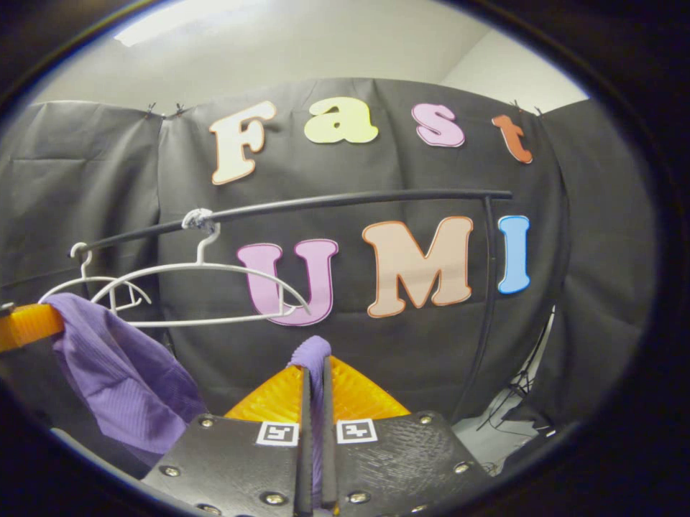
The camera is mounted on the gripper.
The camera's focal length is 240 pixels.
(1) How far away does point column 175, row 186 sit from the point where this was shot? No need to be exact. Tell me briefly.
Solution: About 63 centimetres from the camera.
(2) So how far is point column 200, row 383 from point column 284, row 186? No need to be exact. Tell me briefly.
Solution: Best guess: 90 centimetres.
(3) How far from point column 462, row 238 is point column 425, row 133? No need to be exact. Tell me briefly.
Solution: That's roughly 43 centimetres.
(4) What is the direct line distance between point column 271, row 156 and point column 234, row 368? No need to be exact. Tell me briefly.
Solution: About 83 centimetres.
(5) How far into the scene is point column 425, row 133, counting from the camera? No need to be exact. Tell me briefly.
Solution: Depth: 66 centimetres.
(6) Estimate depth: point column 462, row 238. No need to be exact. Tell me briefly.
Solution: Roughly 64 centimetres from the viewpoint.
(7) Checking: how far is point column 284, row 186 from my camera right now? No need to be exact. Tell me briefly.
Solution: Its depth is about 67 centimetres.
(8) Along the viewing direction, how far away is point column 200, row 383? No need to be exact. Tell me briefly.
Solution: Looks like 64 centimetres.
